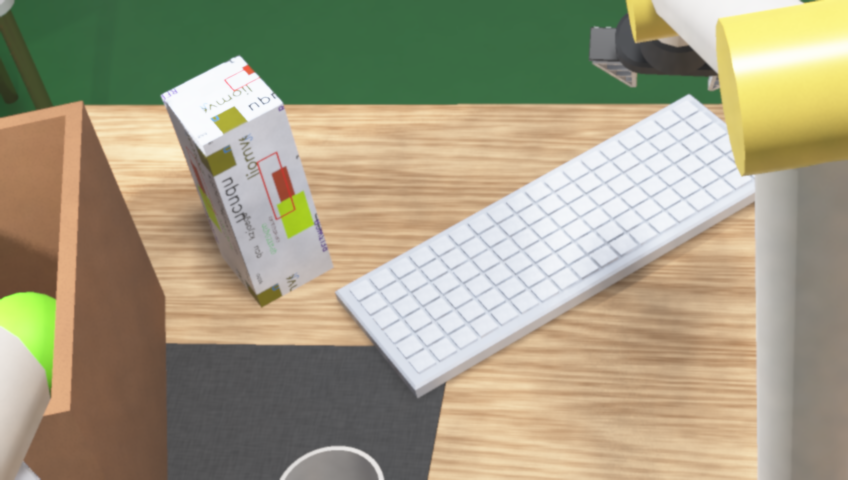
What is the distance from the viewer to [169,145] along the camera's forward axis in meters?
1.53

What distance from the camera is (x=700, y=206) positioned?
4.382ft

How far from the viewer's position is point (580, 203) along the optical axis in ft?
4.47

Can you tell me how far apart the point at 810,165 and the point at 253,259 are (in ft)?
2.73

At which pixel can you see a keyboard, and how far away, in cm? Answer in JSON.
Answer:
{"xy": [549, 245], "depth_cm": 133.5}

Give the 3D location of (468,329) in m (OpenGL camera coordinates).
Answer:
(0.035, -0.069, -1.287)

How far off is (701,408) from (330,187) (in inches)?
16.03

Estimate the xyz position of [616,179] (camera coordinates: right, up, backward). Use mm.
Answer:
(159, 50, -1373)

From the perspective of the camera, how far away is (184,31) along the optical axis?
3144 millimetres

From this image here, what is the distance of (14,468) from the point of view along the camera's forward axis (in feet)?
2.57

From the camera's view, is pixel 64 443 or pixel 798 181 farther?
pixel 64 443

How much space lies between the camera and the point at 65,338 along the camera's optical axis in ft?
3.51

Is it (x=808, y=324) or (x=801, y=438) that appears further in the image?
(x=801, y=438)

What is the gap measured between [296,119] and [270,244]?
226 mm

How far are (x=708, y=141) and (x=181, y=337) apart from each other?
468 mm

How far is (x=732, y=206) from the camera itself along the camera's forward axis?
52.70 inches

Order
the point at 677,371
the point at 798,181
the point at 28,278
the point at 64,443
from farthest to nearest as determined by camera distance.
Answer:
1. the point at 28,278
2. the point at 677,371
3. the point at 64,443
4. the point at 798,181

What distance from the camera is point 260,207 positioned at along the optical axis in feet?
4.28
